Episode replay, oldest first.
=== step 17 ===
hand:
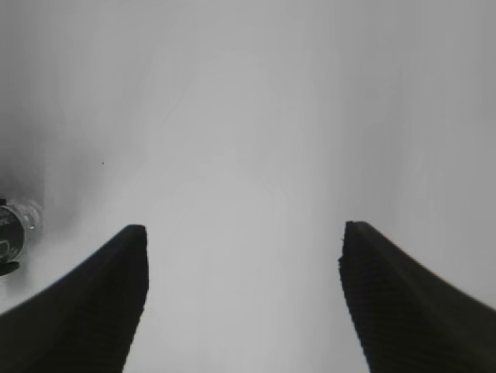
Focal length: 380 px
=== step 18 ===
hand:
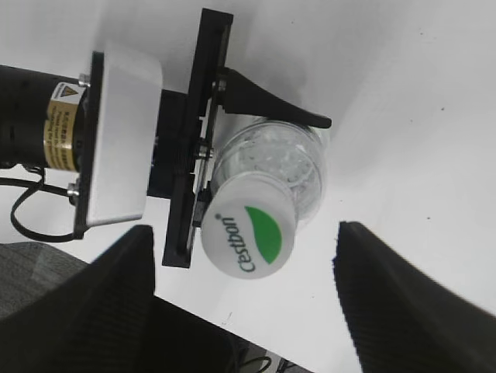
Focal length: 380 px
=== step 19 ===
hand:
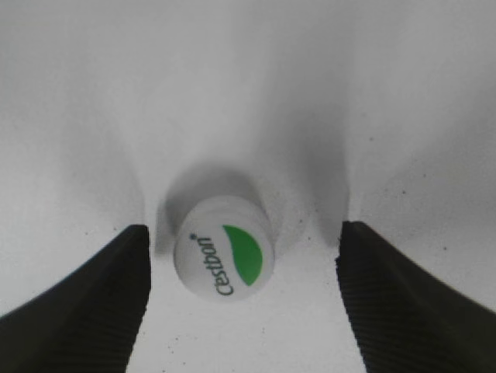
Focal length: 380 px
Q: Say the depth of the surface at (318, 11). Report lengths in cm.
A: 9.8
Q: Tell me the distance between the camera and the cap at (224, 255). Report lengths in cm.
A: 10.9
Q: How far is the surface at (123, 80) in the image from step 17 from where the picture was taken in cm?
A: 37.7
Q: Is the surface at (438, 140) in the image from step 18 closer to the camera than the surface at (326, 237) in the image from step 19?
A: no
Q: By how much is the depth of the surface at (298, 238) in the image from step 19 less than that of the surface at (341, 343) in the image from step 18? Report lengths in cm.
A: 20.9
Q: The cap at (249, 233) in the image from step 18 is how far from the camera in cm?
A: 12.6
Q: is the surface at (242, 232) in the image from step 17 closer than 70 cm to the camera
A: yes
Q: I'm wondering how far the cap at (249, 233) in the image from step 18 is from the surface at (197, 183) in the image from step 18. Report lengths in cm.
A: 12.8
